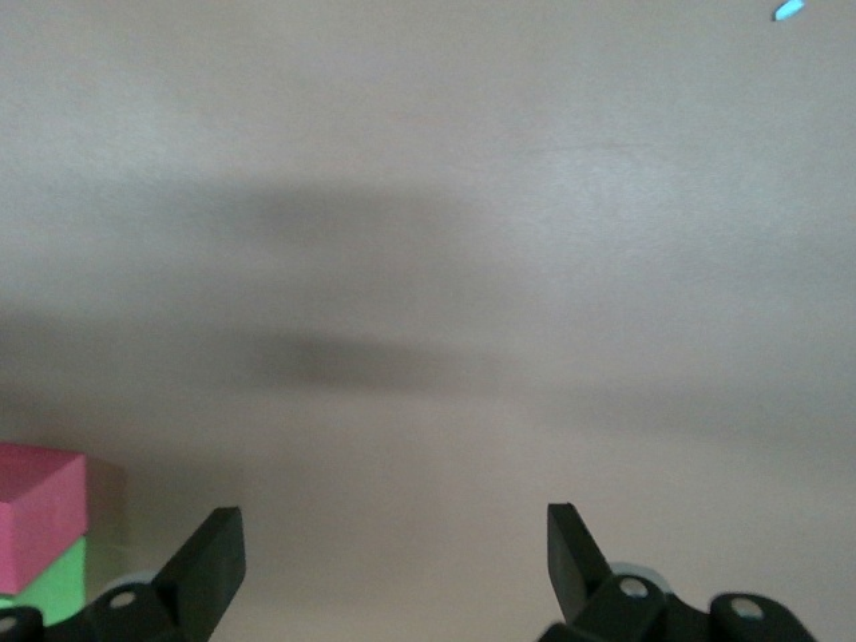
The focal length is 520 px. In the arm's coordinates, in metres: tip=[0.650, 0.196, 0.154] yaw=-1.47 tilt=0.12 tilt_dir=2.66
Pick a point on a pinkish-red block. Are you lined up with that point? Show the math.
Pinkish-red block: at (43, 480)
Going straight down, the gripper lands at: (427, 366)
Offset right in the image ≈ -0.231 m
Offset up in the image ≈ -0.064 m
Image right, in the arm's axes = (cos(yaw), sin(yaw)) = (cos(-1.47), sin(-1.47)) = (0.101, -0.995)
Image up, in the arm's axes = (-sin(yaw), cos(yaw)) = (0.995, 0.101)
Move = offset right × image right + offset up × image up = -0.231 × (0.101, -0.995) + (-0.064) × (0.995, 0.101) = (-0.087, 0.223) m
Goal = tip + move = (0.650, 0.196) + (-0.087, 0.223) = (0.563, 0.419) m
Distance to move = √((-0.087)² + 0.223²) = 0.239 m
Lined up (within 0.02 m)? 0.239 ≥ 0.02, so no
